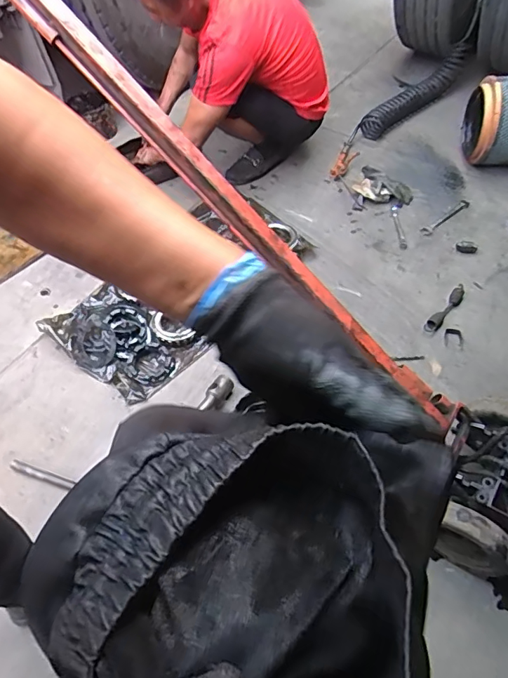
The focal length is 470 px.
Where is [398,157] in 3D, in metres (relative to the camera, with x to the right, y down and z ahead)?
(0.550, -0.692, 1.796)

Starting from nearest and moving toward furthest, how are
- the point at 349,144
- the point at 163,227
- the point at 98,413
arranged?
1. the point at 163,227
2. the point at 98,413
3. the point at 349,144

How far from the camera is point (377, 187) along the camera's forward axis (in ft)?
5.184

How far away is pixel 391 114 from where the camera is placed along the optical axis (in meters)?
1.790

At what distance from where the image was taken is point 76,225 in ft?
0.963

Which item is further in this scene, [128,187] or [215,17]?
[215,17]

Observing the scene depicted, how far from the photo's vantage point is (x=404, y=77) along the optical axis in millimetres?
2216

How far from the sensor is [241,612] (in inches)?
9.03

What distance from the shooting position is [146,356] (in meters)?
1.261

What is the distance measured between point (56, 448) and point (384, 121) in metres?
1.622

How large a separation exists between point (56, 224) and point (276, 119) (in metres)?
1.542

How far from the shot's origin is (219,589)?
0.766 ft

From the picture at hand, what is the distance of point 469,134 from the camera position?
1666 mm

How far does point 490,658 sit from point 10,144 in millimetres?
1046

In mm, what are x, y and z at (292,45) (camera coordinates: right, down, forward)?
(113, -866, 1393)

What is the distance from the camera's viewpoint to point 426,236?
1.500 m

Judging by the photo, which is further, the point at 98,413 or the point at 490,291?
the point at 490,291

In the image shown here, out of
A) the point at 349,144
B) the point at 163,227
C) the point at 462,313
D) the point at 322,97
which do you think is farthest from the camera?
the point at 349,144

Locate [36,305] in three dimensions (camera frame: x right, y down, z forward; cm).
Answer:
(-64.9, -9.9, 140.4)

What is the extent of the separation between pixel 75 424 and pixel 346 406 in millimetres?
1026

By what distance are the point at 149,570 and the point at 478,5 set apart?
7.111 feet

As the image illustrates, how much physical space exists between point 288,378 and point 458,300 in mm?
1179

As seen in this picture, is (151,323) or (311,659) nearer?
(311,659)
